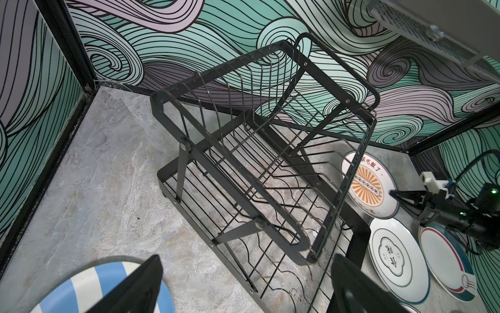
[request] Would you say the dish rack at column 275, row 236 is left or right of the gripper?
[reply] Right.
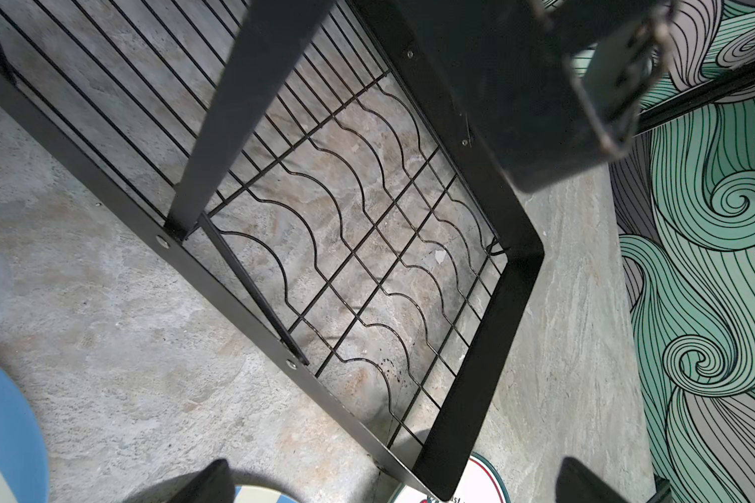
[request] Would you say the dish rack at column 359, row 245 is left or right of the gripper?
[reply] Left.
